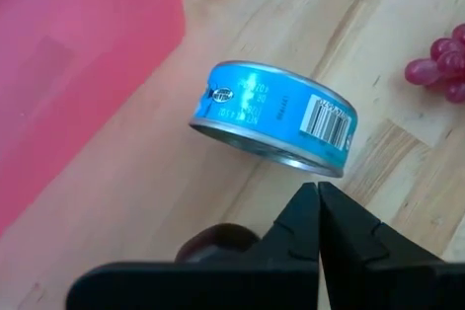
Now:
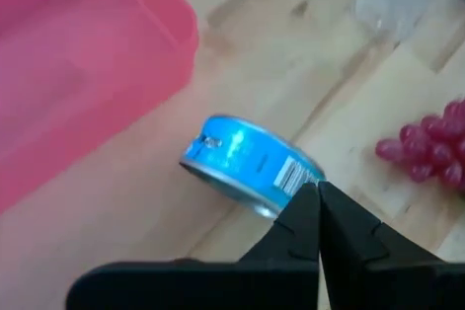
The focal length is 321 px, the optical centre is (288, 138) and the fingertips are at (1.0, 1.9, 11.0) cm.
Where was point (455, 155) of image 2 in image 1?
out of view
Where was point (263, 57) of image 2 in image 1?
out of view
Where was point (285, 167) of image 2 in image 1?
[310, 108]
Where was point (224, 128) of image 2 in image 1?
[232, 76]
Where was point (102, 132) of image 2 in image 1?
[101, 108]
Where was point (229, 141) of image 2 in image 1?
[240, 90]
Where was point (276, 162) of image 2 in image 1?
[299, 104]
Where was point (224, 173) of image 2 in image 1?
[241, 127]
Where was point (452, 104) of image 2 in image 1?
out of view
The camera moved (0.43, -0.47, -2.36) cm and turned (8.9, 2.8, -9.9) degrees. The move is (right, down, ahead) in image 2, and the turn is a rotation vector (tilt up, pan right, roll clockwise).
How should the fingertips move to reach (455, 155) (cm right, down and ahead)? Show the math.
Match in image 1: out of view, so can't triangulate
Estimated depth ≈ 22.5 cm
Right of the camera = (x - centre x) · depth / focal length = (455 - 288) · 22.5 / 321 = 11.7 cm
Down from the camera = (y - centre y) · depth / focal length = (155 - 138) · 22.5 / 321 = 1.2 cm
Offset = (right, down, depth) - fingertips = (11.7, 1.2, 22.5) - (1.0, 1.9, 11.0) = (10.7, -0.7, 11.5) cm
Would closing now pinch that exact spot? no
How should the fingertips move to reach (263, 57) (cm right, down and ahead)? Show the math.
Match in image 1: out of view, so can't triangulate
Estimated depth ≈ 26.1 cm
Right of the camera = (x - centre x) · depth / focal length = (263 - 288) · 26.1 / 321 = -2.0 cm
Down from the camera = (y - centre y) · depth / focal length = (57 - 138) · 26.1 / 321 = -6.6 cm
Offset = (right, down, depth) - fingertips = (-2.0, -6.6, 26.1) - (1.0, 1.9, 11.0) = (-3.0, -8.5, 15.1) cm
Would closing now pinch that exact spot? no
